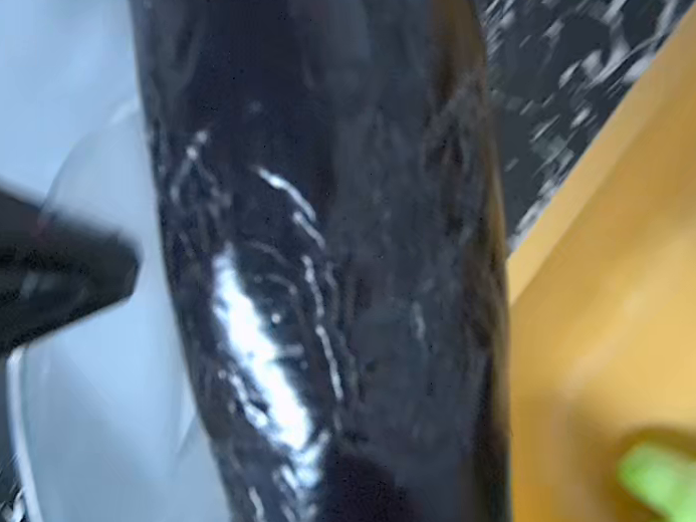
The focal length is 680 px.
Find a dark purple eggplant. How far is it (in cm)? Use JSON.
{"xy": [314, 118], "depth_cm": 6.3}
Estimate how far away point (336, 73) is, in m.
0.06
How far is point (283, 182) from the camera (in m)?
0.06
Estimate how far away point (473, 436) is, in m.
0.07
